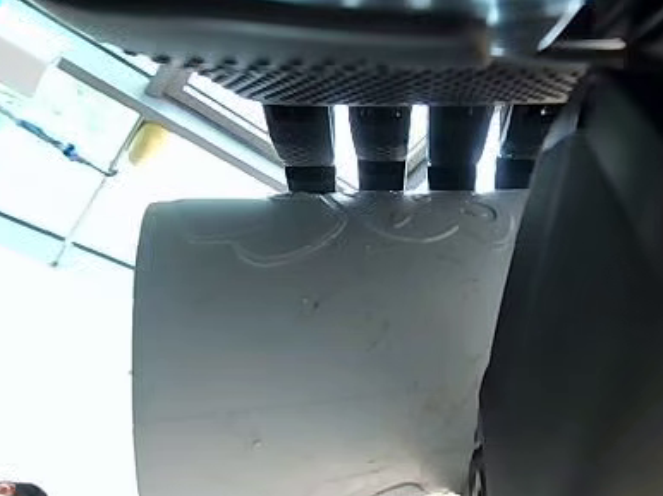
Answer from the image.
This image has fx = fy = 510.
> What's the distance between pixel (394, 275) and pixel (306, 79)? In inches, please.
About 1.5 inches, straight-line.
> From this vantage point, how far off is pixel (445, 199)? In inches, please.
Somewhere near 3.8 inches.
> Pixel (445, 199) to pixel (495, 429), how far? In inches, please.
About 1.8 inches apart.
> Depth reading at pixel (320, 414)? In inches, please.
Around 3.7 inches.
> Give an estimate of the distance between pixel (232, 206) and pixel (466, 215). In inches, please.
Best guess: 1.8 inches.
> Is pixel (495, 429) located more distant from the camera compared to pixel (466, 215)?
no
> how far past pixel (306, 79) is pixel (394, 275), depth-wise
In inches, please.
0.8 inches, approximately.
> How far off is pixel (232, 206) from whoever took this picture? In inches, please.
The camera is 4.1 inches from pixel (232, 206).
